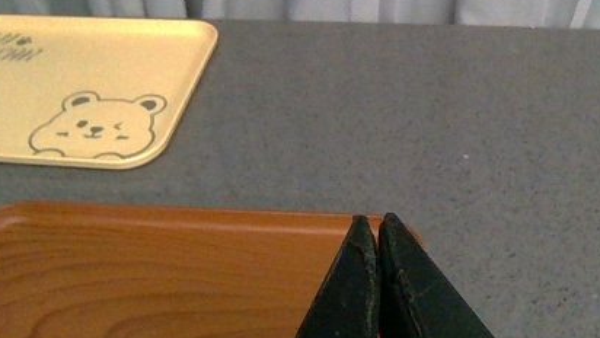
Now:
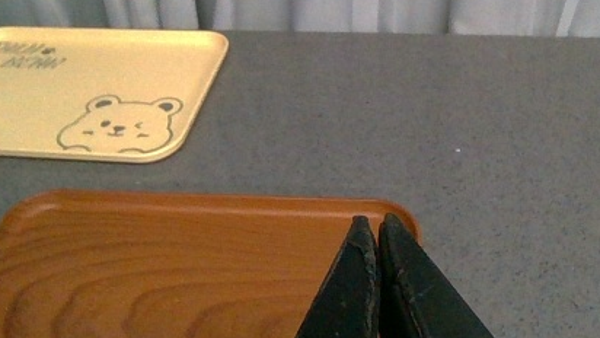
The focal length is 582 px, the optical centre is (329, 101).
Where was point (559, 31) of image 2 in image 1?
[574, 22]
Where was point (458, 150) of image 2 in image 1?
[466, 157]
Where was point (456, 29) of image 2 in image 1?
[463, 20]
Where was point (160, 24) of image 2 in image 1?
[145, 11]
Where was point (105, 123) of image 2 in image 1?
[82, 123]
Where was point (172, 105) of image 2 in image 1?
[155, 103]
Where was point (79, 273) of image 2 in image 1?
[46, 298]
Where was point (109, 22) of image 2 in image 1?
[91, 9]
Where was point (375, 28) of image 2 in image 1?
[375, 17]
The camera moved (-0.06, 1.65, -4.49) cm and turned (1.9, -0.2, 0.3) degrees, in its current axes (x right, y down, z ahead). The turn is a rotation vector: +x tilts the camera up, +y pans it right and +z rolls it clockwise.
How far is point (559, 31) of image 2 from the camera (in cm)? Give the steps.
Same point in image 1: (574, 22)
Lens distortion: small
Without the rotation = (574, 22) rotated by (-1.9, 0.2, -0.3) degrees = (575, 40)
Shift in x = 575 - 559 = 16 px
Pixels from centre = 575 - 329 = 246 px
Depth = (focal length × move right - pixels from centre × move ahead) / shift = (582 × (-0.06) - 246 × (-4.49)) / 16 = (-34.92 - (-1104.54)) / 16 = 1069.62 / 16 = 66.9 cm
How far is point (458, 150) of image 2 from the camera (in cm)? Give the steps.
Same point in image 1: (466, 157)
Lens distortion: small
Without the rotation = (466, 157) rotated by (-1.9, 0.2, -0.3) degrees = (469, 176)
Shift in y = 176 - 150 = 26 px
Pixels from centre = 176 - 101 = 75 px
Depth = (focal length × move down - pixels from centre × move ahead) / shift = (582 × 1.65 - 75 × (-4.49)) / 26 = (960.3 - (-336.75)) / 26 = 1297.05 / 26 = 49.9 cm
